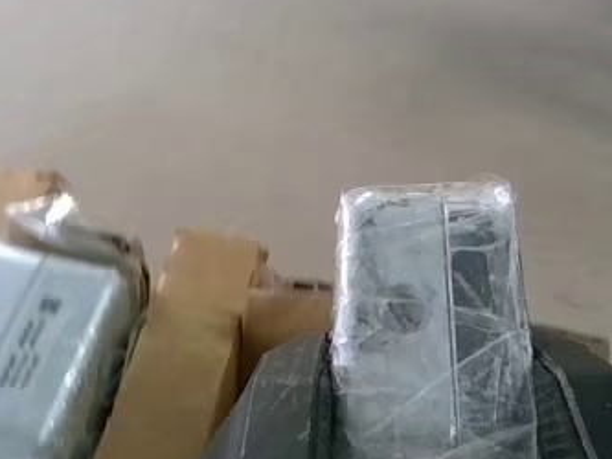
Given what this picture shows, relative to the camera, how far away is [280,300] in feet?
0.43

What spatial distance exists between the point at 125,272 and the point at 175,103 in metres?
0.11

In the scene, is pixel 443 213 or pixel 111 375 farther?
pixel 111 375

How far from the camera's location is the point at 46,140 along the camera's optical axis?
202 millimetres

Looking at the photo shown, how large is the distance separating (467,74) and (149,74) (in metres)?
0.11

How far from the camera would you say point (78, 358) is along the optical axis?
113 mm

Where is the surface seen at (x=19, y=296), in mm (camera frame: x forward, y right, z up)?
(118, -46, -11)

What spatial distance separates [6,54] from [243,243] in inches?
4.92

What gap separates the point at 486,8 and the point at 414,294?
22.9 cm

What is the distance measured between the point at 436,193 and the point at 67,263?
64mm

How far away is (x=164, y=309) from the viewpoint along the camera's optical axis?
0.13 meters

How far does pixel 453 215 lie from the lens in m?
0.10

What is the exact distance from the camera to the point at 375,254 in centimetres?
9.4

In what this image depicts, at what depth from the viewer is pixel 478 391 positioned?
7.9 cm

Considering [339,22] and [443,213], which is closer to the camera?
[443,213]

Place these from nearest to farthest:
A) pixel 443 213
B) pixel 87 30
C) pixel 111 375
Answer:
pixel 443 213, pixel 111 375, pixel 87 30

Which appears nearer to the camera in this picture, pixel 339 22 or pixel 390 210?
pixel 390 210

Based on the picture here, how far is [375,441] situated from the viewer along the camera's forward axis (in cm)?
7.9

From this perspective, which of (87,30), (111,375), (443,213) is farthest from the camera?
(87,30)

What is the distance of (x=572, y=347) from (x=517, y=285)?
0.01 m

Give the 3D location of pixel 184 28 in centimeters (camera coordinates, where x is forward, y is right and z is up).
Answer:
(25.2, -4.0, 6.7)

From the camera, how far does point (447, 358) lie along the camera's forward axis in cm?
8.2

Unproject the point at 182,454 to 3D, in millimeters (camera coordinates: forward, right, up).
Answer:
(113, -20, -36)
